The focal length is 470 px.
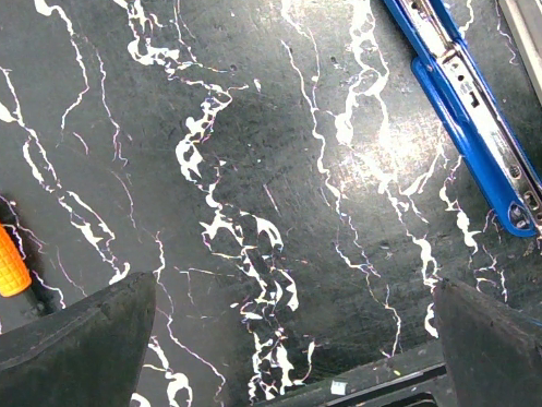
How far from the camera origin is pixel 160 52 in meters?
0.31

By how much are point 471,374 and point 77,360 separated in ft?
0.30

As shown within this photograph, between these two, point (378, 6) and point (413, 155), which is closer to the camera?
point (378, 6)

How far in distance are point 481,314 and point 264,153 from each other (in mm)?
231

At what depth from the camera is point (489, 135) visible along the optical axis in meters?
0.29

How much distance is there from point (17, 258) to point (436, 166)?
0.30 metres

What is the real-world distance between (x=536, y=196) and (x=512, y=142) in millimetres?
49

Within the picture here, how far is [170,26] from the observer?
302mm

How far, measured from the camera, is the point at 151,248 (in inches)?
13.55

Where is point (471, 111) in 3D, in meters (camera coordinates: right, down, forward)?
(0.124, -0.056, 0.285)

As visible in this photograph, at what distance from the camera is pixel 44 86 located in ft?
1.03

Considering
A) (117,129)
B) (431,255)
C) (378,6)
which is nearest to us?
(378,6)

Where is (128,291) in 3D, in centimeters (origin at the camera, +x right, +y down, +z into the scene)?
(-3.8, 2.4, 12.9)

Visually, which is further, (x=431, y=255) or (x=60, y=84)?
(x=431, y=255)

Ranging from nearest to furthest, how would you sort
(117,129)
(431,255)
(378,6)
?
1. (378,6)
2. (117,129)
3. (431,255)

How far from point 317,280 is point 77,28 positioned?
23.1 centimetres

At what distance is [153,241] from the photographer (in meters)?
0.34

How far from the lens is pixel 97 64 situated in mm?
309

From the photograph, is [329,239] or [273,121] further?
[329,239]

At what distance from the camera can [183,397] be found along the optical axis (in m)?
0.38

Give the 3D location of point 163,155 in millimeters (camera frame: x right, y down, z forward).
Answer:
(-72, -32, 325)

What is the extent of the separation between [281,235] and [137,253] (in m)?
0.10

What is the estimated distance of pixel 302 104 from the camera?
0.31 metres
